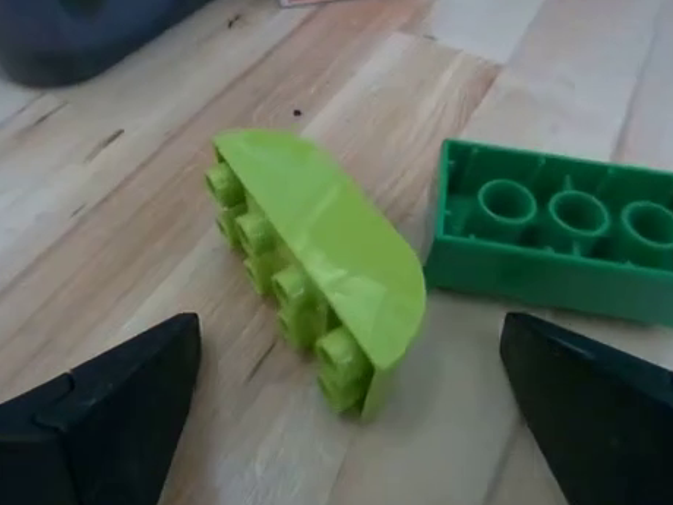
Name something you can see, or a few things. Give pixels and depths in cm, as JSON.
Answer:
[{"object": "dark-green block", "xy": [583, 236], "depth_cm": 10.5}, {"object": "light-green rounded block", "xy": [319, 278], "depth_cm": 8.7}]

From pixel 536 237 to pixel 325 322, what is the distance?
0.181 ft

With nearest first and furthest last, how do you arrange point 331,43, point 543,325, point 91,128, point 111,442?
point 111,442 < point 543,325 < point 91,128 < point 331,43

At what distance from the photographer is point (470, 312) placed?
0.12m

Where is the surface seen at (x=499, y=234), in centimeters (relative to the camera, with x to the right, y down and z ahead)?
(3.6, -0.4, 10.8)

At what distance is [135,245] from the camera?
4.90 inches

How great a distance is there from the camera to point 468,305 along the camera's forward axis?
0.12 metres

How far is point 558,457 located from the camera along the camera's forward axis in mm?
90

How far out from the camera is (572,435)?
8.5 cm

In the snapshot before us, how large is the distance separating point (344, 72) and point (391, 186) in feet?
0.18

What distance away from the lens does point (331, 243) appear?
3.58 inches

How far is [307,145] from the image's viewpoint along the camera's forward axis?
0.10 m

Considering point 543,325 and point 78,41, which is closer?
point 543,325

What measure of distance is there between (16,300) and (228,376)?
0.190 ft

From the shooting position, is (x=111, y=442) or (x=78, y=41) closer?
(x=111, y=442)

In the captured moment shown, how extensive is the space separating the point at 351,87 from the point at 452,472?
0.12m

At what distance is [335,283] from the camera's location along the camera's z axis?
0.284 ft

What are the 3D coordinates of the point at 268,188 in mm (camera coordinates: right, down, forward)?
(-14, -13, 98)
